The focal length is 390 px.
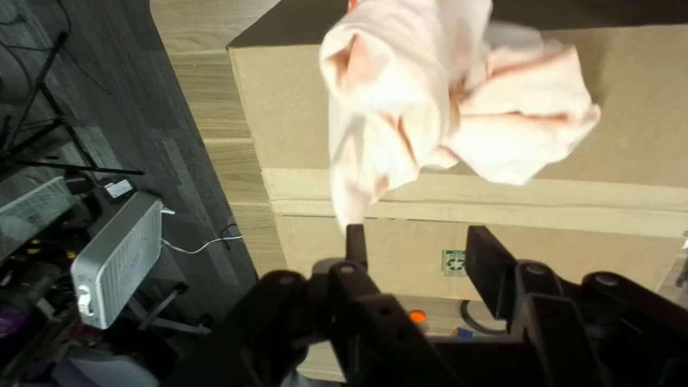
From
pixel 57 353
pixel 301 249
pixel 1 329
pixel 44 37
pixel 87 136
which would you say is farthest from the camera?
pixel 57 353

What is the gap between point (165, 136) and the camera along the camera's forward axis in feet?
5.713

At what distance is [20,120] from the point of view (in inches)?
59.16

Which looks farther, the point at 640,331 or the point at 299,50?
the point at 299,50

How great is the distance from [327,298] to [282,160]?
338 millimetres

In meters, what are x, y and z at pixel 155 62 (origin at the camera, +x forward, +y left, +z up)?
(1.512, 0.729, 0.509)

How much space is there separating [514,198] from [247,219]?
63.7 cm

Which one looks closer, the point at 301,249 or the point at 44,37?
the point at 301,249

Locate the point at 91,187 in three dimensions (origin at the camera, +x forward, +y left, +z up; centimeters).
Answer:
(200.7, 129.6, 4.1)

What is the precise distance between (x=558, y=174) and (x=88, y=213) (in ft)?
7.624

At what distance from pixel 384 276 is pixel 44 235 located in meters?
2.519

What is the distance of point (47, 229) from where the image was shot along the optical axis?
6.748 feet

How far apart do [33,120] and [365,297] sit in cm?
215.9

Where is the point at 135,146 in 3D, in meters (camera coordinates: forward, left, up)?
(1.810, 0.964, 0.224)

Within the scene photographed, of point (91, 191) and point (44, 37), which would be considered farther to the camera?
point (91, 191)

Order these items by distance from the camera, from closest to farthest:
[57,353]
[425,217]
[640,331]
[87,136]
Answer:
[640,331]
[425,217]
[87,136]
[57,353]

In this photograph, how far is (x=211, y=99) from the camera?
72.0cm

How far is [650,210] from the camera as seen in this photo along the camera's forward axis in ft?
1.312

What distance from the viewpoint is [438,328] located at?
105.4 centimetres

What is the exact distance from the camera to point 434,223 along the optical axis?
1.522 feet

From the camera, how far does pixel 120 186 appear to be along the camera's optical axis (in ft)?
6.415

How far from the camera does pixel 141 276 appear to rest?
2.094 m

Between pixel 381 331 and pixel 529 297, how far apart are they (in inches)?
1.69
